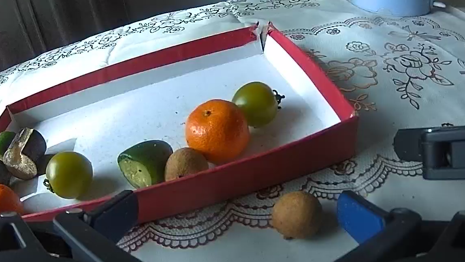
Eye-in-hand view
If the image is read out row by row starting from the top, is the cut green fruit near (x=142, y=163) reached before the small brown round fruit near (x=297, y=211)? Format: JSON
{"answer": "yes"}
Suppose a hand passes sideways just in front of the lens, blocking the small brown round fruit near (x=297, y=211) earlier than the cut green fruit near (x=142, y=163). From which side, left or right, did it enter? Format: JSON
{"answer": "right"}
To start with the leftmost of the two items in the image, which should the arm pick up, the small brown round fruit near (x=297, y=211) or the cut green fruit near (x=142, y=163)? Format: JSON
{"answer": "the cut green fruit"}
